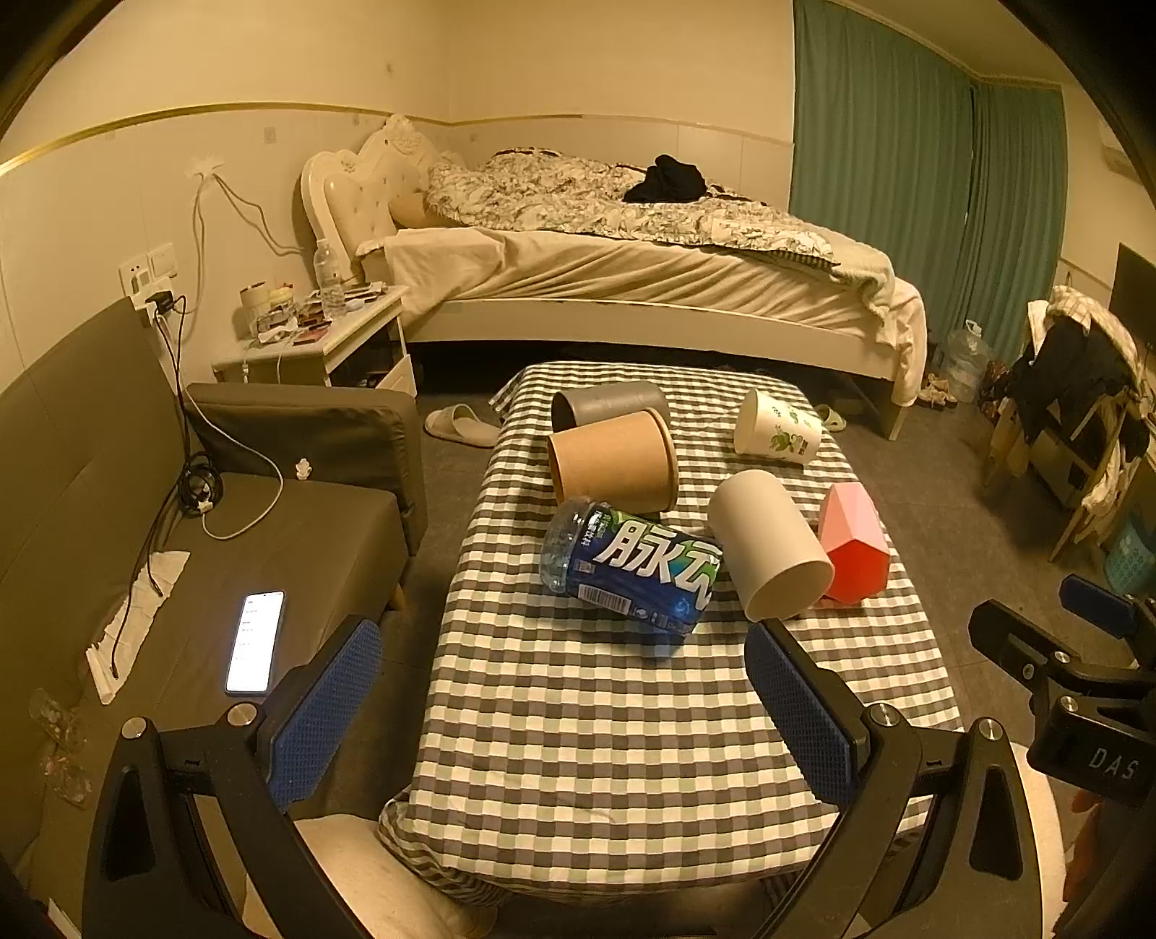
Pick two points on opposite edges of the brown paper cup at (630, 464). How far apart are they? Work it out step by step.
Physical size ≈ 9.4 cm
Edge pixels: (553, 480), (675, 455)
Apparent size = sqrt((675 - 553)^2 + (480 - 455)^2) = 125 px
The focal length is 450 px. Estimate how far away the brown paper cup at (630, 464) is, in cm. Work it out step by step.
Depth = focal length * physical size / apparent size = 450 * 9.4 / 125 = 33.8 cm
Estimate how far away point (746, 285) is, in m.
1.159
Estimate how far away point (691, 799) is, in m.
0.203
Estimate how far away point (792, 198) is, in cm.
205.3
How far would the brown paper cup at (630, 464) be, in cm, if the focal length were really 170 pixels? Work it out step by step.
Depth = focal length * physical size / apparent size = 170 * 9.4 / 125 = 12.8 cm
